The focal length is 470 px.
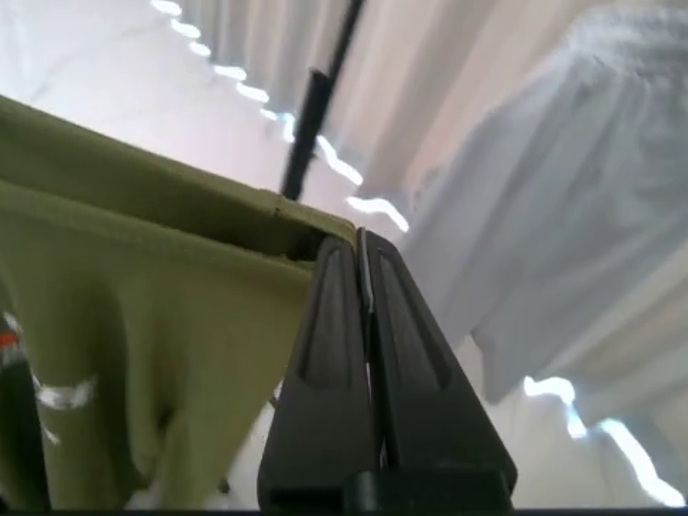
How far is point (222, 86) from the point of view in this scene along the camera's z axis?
183.4cm

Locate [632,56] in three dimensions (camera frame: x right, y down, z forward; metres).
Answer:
(0.204, -0.142, 0.335)

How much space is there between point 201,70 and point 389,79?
33.78 inches

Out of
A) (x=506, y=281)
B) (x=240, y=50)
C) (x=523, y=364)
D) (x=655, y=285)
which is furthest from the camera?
(x=240, y=50)

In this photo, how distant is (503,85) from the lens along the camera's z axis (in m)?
1.223

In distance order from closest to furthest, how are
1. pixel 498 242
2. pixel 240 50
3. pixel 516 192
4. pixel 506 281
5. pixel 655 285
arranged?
pixel 516 192 → pixel 498 242 → pixel 506 281 → pixel 655 285 → pixel 240 50

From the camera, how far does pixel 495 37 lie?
1200 millimetres

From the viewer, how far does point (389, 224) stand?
1.642 metres

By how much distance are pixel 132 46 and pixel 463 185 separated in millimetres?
1911

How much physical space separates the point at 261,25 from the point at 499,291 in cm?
151.9

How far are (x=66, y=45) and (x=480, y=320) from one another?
1888 millimetres

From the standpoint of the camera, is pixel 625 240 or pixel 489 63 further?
pixel 489 63

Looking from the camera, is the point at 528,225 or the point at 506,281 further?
the point at 506,281

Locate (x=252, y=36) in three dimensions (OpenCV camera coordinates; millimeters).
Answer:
(-348, -849, 1744)

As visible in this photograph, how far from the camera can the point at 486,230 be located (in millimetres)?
424

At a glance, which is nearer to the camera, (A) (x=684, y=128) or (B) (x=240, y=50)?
(A) (x=684, y=128)

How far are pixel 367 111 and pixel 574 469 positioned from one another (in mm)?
1231

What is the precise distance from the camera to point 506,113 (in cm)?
35.7

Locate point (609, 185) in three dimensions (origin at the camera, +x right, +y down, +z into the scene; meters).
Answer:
(0.246, -0.067, 0.440)

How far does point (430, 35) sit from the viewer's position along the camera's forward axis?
4.220 feet

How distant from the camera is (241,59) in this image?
184.9cm

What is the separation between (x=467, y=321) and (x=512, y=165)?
298 millimetres

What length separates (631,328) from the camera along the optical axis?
119.3 cm
